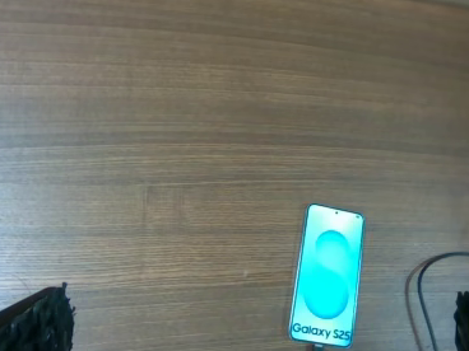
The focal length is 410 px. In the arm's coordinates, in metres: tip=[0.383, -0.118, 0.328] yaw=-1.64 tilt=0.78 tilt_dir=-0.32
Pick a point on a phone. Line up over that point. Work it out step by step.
Phone: pixel (329, 267)
Going straight down, the gripper lands at: (186, 295)
Gap right in the picture ~ 0.151 m
Gap up in the picture ~ 0.032 m
Picture right, in the arm's axes = (cos(yaw), sin(yaw)) = (cos(-1.64), sin(-1.64)) = (-0.069, -0.998)
Picture up, in the arm's axes = (-sin(yaw), cos(yaw)) = (0.998, -0.069)
Move = gap right * picture right + gap up * picture up = 0.151 * (-0.069, -0.998) + 0.032 * (0.998, -0.069) = (0.022, -0.153) m
Target = tip + move = (0.383, -0.118) + (0.022, -0.153) = (0.405, -0.271) m
Distance to move = sqrt(0.022**2 + (-0.153)**2) = 0.155 m
Lined up to begin with (within 0.02 m)? 0.155 >= 0.02, so no
